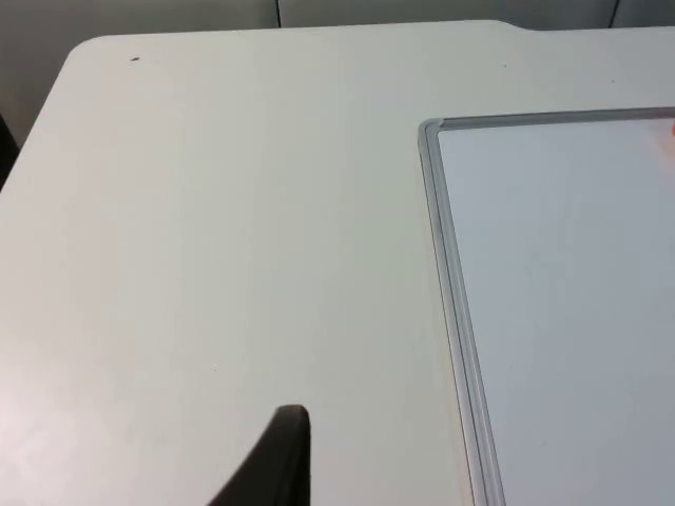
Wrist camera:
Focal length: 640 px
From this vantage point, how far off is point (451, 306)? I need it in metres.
0.472 m
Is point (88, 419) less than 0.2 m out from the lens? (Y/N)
N
